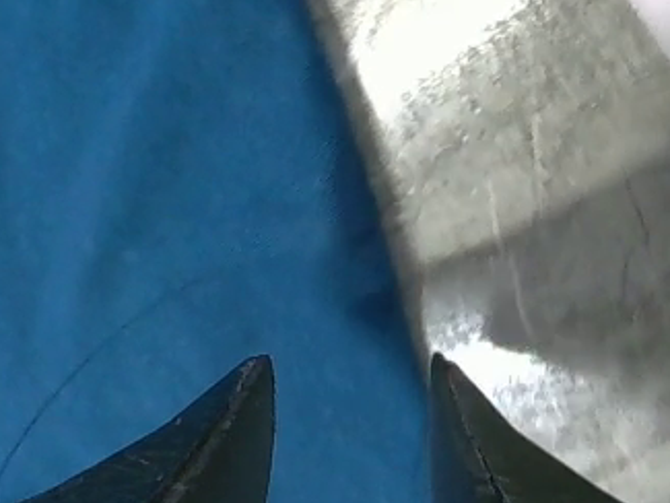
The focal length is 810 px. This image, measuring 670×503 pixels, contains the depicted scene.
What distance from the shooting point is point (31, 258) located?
0.208m

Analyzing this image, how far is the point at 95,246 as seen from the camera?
0.196m

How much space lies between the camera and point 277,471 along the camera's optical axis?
0.195 m

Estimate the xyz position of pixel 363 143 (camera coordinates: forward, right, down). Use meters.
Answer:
(0.154, 0.006, -0.020)

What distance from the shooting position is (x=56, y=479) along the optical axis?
0.238 m

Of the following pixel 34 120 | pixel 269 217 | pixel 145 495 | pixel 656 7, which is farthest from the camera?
pixel 34 120

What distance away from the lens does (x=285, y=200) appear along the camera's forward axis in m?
0.167

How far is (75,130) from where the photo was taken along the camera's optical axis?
0.612ft

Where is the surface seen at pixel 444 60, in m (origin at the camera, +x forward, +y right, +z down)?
(0.141, 0.019, -0.033)

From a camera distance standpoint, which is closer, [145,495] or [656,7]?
[145,495]

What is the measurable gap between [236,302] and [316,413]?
0.031m

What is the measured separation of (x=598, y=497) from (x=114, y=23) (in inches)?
5.34

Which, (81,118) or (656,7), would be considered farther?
(81,118)

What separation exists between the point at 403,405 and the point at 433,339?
0.018 m

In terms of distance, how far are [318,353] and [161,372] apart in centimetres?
4.7

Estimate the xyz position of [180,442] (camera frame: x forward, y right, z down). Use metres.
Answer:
(0.104, -0.020, 0.024)

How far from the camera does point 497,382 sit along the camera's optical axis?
0.158 m

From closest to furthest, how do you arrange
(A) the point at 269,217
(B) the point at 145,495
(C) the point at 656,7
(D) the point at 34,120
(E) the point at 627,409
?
1. (B) the point at 145,495
2. (C) the point at 656,7
3. (E) the point at 627,409
4. (A) the point at 269,217
5. (D) the point at 34,120

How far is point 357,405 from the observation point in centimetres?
17.6

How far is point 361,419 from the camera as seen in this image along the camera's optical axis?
0.580ft

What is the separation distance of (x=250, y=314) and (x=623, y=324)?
0.081 m

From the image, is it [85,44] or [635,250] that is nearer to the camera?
[635,250]

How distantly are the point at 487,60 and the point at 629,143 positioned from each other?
27 mm
